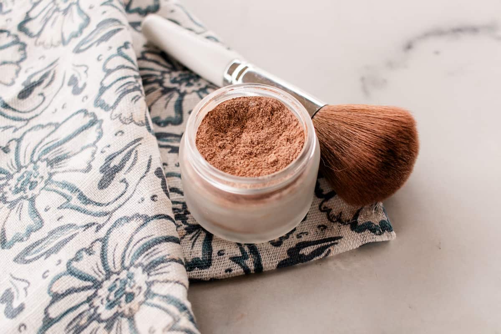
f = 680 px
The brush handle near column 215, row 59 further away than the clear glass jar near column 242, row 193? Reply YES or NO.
YES.
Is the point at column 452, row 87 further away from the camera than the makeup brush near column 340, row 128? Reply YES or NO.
YES.
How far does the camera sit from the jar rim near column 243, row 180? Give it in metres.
0.28 metres.
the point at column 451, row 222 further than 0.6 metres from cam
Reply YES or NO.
NO.
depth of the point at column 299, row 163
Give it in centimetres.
28 centimetres.
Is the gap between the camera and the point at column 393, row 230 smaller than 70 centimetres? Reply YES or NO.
YES.
